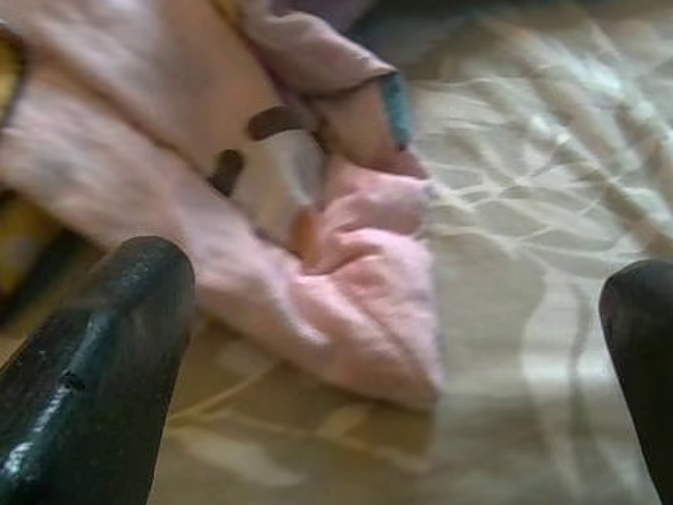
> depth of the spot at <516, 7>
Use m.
I'd estimate 0.345 m.
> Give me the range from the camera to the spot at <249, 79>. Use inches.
9.6 in from the camera.
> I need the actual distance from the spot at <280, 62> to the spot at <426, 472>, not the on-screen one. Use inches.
6.3 in
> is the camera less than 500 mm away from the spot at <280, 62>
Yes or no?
yes
